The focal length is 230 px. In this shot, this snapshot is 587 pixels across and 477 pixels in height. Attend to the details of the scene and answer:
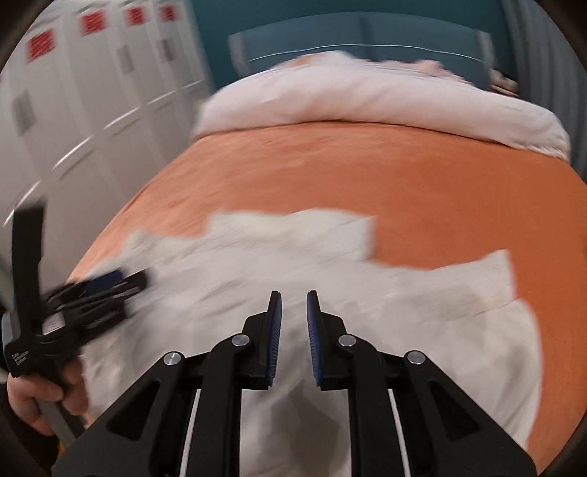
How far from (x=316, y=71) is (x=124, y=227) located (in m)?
0.782

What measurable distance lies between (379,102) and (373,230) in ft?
1.681

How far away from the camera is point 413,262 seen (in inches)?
10.14

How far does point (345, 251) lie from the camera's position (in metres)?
0.245

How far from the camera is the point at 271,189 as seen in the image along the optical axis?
17.60 inches

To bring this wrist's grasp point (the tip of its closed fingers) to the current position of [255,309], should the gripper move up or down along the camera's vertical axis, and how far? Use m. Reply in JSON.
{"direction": "down", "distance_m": 0.031}

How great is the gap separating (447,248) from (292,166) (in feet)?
1.213

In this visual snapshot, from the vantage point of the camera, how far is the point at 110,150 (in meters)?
0.904

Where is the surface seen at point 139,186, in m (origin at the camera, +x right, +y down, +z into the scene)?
(-0.962, -0.324, 1.157)

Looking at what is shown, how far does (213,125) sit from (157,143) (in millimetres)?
728

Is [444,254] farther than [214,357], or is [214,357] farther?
[444,254]

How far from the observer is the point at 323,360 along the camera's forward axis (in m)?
0.072

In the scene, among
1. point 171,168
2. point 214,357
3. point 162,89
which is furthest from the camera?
point 162,89

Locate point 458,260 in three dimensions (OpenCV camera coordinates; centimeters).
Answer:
(21.9, 2.9, 24.0)

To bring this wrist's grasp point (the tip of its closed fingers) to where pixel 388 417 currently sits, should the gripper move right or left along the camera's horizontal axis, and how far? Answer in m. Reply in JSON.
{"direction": "right", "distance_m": 0.024}

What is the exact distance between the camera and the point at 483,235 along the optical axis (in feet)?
0.835

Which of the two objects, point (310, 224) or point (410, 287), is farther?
point (310, 224)

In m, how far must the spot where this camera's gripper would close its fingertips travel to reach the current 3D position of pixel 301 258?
0.121

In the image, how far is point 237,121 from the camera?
80.4 cm

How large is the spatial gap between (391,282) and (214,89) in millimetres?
2159

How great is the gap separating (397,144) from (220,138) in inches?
26.52

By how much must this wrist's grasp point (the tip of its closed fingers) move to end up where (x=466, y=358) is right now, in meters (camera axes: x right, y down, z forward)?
(0.146, 0.066, 0.001)

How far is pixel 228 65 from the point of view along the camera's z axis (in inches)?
56.69

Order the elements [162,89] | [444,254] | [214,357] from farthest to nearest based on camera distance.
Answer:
[162,89] > [444,254] > [214,357]

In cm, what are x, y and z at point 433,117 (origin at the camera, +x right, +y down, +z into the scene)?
(42.9, -36.9, 52.4)

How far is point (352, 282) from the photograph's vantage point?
210 millimetres

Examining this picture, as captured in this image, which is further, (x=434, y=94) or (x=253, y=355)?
(x=434, y=94)
